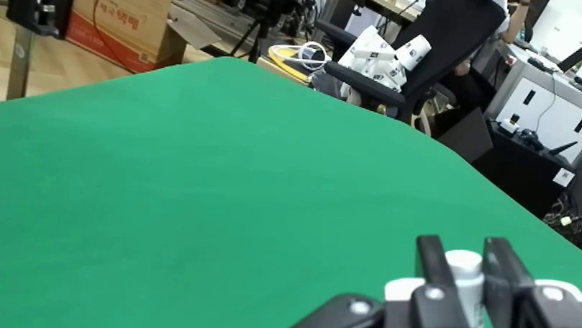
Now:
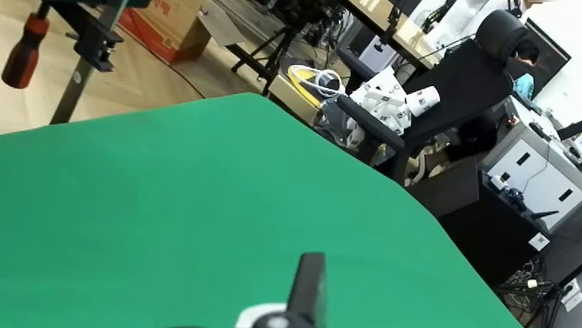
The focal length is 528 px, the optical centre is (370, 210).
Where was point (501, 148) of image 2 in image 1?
[504, 92]
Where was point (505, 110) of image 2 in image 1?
[499, 54]
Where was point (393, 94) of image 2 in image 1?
[382, 50]
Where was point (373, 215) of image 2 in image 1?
[388, 156]
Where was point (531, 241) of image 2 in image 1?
[555, 179]
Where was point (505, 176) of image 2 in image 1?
[514, 119]
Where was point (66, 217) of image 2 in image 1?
[27, 190]
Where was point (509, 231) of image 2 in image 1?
[531, 173]
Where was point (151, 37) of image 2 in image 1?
[126, 55]
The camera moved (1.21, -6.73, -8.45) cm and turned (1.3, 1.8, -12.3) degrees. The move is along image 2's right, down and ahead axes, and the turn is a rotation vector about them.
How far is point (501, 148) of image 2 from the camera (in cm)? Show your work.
In image 1: (504, 92)
Lens distortion: small
Without the rotation = (504, 92) rotated by (-1.3, -1.8, 12.3) degrees = (507, 134)
Shift in y = 134 - 148 = -14 px
Pixels from centre = 134 - 210 = -76 px
Depth = (focal length * move down - pixels from centre * move ahead) / shift = (528 * (-6.73) - (-76) * (-8.45)) / (-14) = (-3553.44 - 642.2) / (-14) = -4195.64 / (-14) = 299.7 cm
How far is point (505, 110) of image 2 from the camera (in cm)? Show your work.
In image 1: (499, 54)
Lens distortion: small
Without the rotation = (499, 54) rotated by (-1.3, -1.8, 12.3) degrees = (509, 97)
Shift in y = 97 - 110 = -13 px
Pixels from centre = 97 - 210 = -113 px
Depth = (focal length * move down - pixels from centre * move ahead) / shift = (528 * (-6.73) - (-113) * (-8.45)) / (-13) = (-3553.44 - 954.85) / (-13) = -4508.29 / (-13) = 346.8 cm
